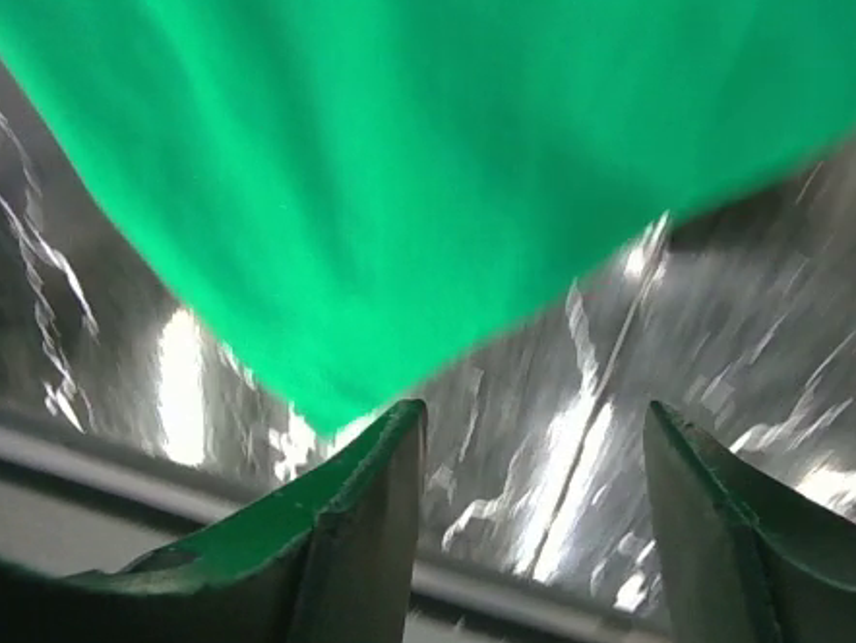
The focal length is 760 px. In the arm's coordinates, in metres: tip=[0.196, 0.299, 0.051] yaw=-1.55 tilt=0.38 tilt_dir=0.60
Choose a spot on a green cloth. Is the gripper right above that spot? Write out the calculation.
Green cloth: pixel (372, 93)
Going straight down, the gripper lands at: (573, 309)
Gap right in the picture ≈ -0.041 m
Gap up in the picture ≈ 0.054 m
Picture right, in the arm's axes = (cos(yaw), sin(yaw)) = (cos(-1.55), sin(-1.55)) = (0.021, -1.000)
Picture up, in the arm's axes = (-sin(yaw), cos(yaw)) = (1.000, 0.021)
Move = gap right × picture right + gap up × picture up = -0.041 × (0.021, -1.000) + 0.054 × (1.000, 0.021) = (0.053, 0.042) m
Goal = tip + move = (0.196, 0.299) + (0.053, 0.042) = (0.249, 0.341) m
Length of the move = √(0.053² + 0.042²) = 0.068 m
Lined up (within 0.02 m)? 0.068 ≥ 0.02, so no
